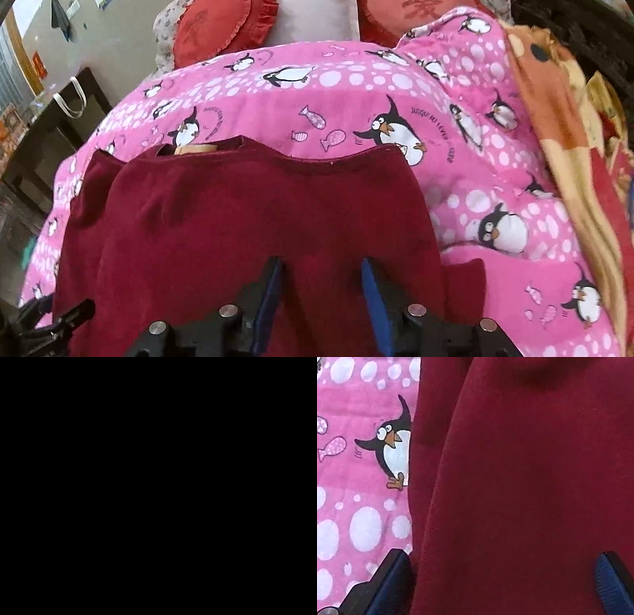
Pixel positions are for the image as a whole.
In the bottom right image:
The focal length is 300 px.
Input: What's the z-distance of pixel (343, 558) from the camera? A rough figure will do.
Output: 14 cm.
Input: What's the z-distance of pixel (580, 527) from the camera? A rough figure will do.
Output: 11 cm.
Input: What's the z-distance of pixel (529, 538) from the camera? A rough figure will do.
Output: 11 cm.
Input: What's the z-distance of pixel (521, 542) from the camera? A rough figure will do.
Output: 11 cm.
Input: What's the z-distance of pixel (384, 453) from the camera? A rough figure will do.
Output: 17 cm.
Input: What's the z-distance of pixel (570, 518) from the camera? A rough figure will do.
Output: 11 cm.
